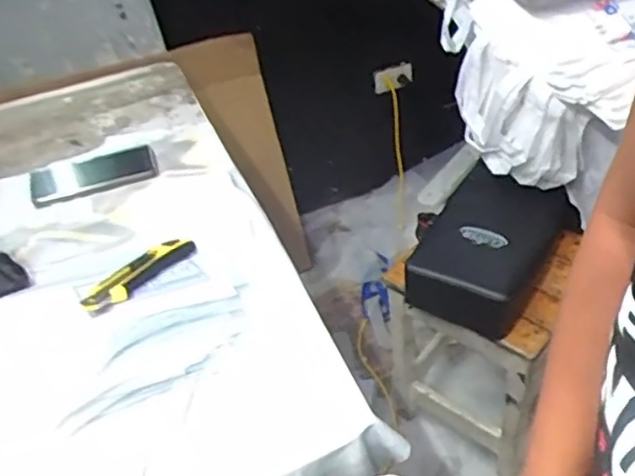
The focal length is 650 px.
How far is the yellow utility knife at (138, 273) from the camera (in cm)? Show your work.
Edge pixels: (86, 311), (188, 240)
Physical span across the line of sight ≈ 14.1 cm
Span in pixels = sqrt((188 - 86)^2 + (311 - 240)^2) = 124 px
Distance from the camera = focal length * physical span / span in pixels = 650 * 14.1 / 124 = 73.9 cm
